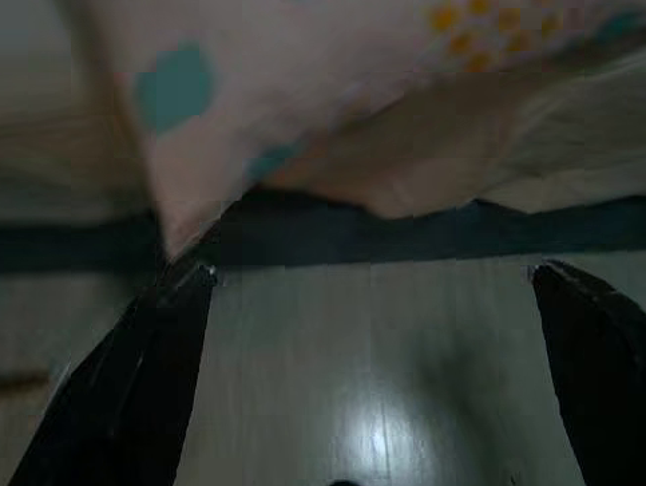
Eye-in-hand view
closest to lens, the spot at pixel (546, 157) or the spot at pixel (56, 162): The spot at pixel (56, 162).
depth at the spot at pixel (478, 289): 72.8 centimetres.
Euclidean the spot at pixel (546, 157)–the spot at pixel (56, 162): 38.8 centimetres.
distant one of the spot at pixel (645, 379), the spot at pixel (280, 111): The spot at pixel (280, 111).
the spot at pixel (117, 413) depth: 6.9 centimetres.
the spot at pixel (549, 68) distance from viewpoint: 36.1 centimetres.
3D dist the spot at pixel (478, 289) to the spot at pixel (549, 68): 41.3 centimetres.
